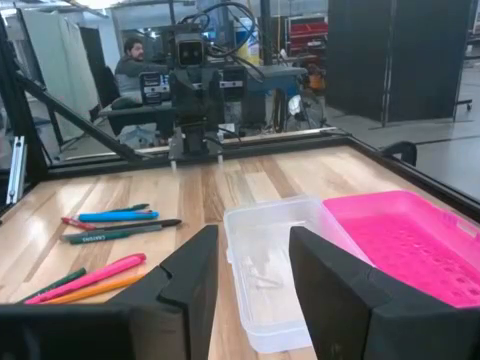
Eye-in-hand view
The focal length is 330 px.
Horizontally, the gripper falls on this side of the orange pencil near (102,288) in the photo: right
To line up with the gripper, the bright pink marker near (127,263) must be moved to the right in this image.
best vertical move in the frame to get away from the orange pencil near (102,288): up
